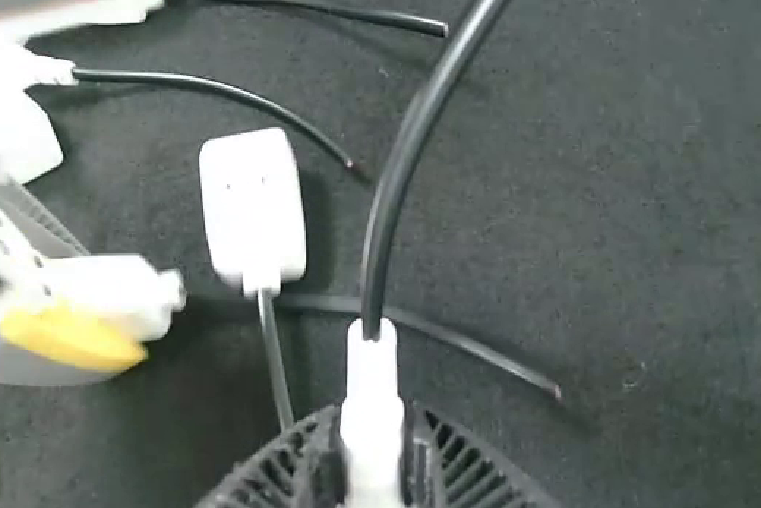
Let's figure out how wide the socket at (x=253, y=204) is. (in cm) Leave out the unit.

3.2

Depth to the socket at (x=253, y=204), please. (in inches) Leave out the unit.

8.5

